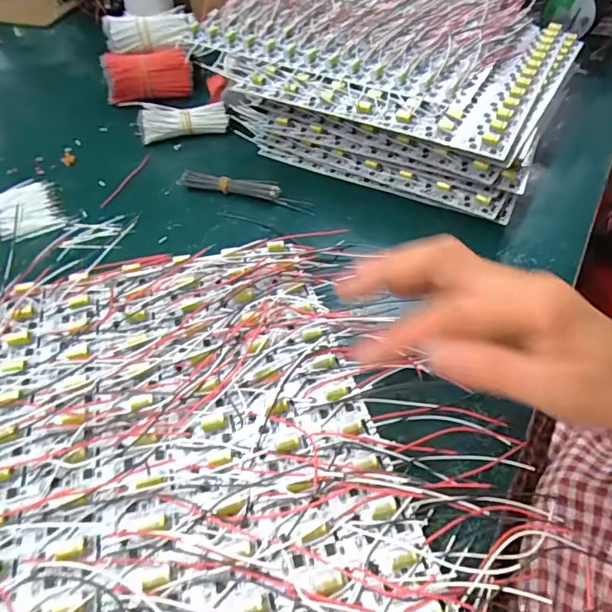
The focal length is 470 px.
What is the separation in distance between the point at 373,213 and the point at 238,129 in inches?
7.23

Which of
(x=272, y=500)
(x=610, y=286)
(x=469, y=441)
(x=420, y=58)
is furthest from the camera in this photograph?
(x=610, y=286)

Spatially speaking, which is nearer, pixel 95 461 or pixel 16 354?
pixel 95 461

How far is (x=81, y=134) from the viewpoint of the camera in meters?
0.49

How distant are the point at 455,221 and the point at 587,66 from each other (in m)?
0.37

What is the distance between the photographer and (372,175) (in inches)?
16.92

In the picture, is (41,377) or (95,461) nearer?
(95,461)

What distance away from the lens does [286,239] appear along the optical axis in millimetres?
363

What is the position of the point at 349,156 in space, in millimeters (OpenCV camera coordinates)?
(40, -139, 433)

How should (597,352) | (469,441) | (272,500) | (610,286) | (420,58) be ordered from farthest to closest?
(610,286) → (420,58) → (469,441) → (272,500) → (597,352)

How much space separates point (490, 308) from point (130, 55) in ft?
1.67

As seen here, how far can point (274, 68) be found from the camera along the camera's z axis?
43.8 cm

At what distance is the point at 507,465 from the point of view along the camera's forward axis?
25.5 centimetres

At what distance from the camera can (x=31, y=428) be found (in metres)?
0.25

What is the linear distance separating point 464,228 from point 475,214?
0.02 m

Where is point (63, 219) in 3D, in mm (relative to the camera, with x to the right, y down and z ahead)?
(-204, -73, 393)

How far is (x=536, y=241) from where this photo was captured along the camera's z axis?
0.38 metres

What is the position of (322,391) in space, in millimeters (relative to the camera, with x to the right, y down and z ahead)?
(10, 49, 268)

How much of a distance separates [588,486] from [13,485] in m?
0.31

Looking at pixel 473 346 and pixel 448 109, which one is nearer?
pixel 473 346

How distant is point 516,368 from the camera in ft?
0.66

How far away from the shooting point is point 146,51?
0.54 m

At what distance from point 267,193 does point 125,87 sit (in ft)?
0.85
